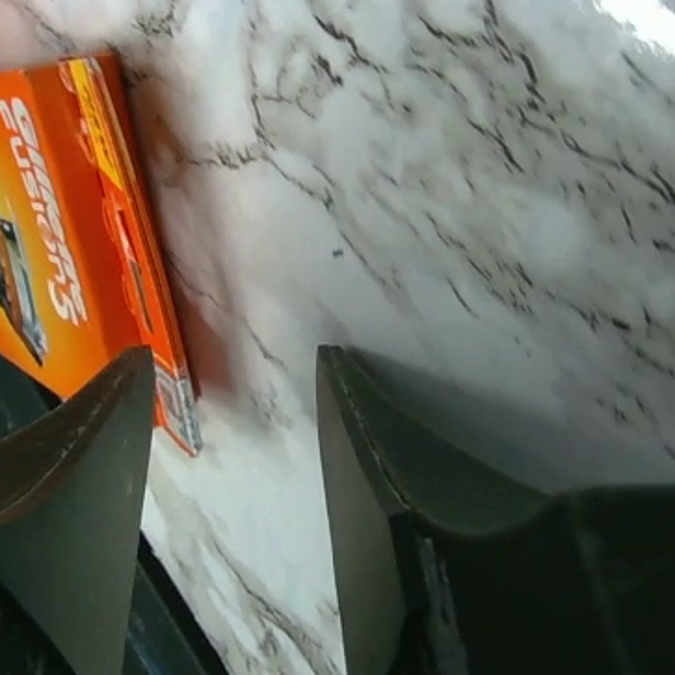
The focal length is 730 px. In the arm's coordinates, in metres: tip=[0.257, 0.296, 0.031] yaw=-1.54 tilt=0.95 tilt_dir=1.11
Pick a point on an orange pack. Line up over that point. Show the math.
Orange pack: at (17, 160)
Spot straight below the gripper: (297, 332)
Offset right in the image ≈ -0.084 m
Offset up in the image ≈ 0.022 m
Image right, in the arm's axes = (cos(yaw), sin(yaw)) = (cos(-1.54), sin(-1.54)) = (0.031, -1.000)
Image up, in the arm's axes = (-sin(yaw), cos(yaw)) = (1.000, 0.031)
Move = offset right × image right + offset up × image up = -0.084 × (0.031, -1.000) + 0.022 × (1.000, 0.031) = (0.019, 0.085) m
New position = tip + move = (0.257, 0.296) + (0.019, 0.085) = (0.276, 0.381) m
Distance to move = √(0.019² + 0.085²) = 0.087 m
Lined up already (within 0.02 m)? 0.087 ≥ 0.02, so no
